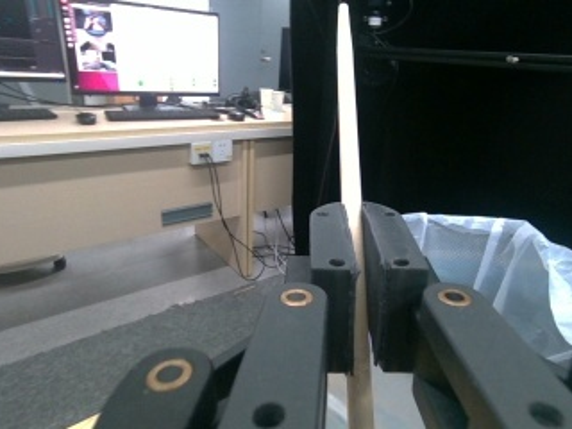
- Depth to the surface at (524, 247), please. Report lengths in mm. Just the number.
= 330
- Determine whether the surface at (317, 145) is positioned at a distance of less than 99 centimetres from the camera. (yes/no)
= no
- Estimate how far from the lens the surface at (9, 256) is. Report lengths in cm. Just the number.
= 129.6
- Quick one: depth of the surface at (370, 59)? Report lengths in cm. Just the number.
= 137.0
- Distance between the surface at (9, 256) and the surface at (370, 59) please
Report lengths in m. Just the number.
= 1.373
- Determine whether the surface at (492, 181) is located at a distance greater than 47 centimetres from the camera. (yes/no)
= yes
